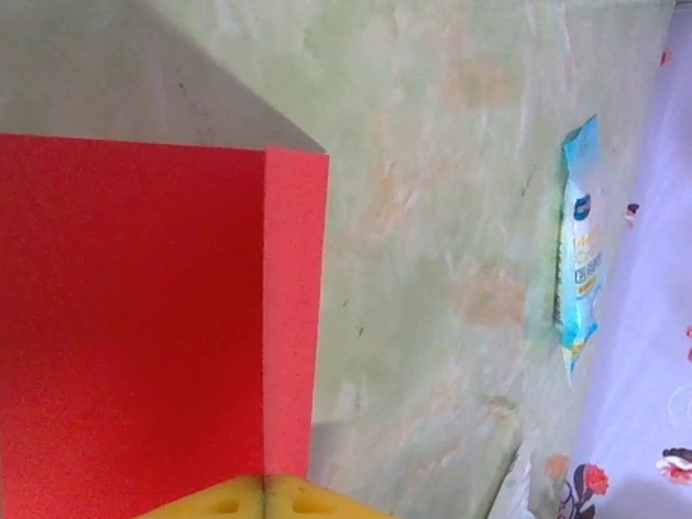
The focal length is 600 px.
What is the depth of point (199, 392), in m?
0.136
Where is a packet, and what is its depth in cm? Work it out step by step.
Position in the image: (580, 246)
Opposite edges: (575, 365), (585, 122)
Apparent span = √((585 - 575)² + (365 - 122)²) = 243 px
Real span ≈ 17.5 cm
Depth = focal length · real span / apparent span = 600 · 17.5 / 243 = 43.2 cm
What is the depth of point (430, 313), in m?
0.250
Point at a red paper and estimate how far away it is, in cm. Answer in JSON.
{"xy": [155, 267], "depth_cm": 12.1}
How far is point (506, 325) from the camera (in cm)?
34.2
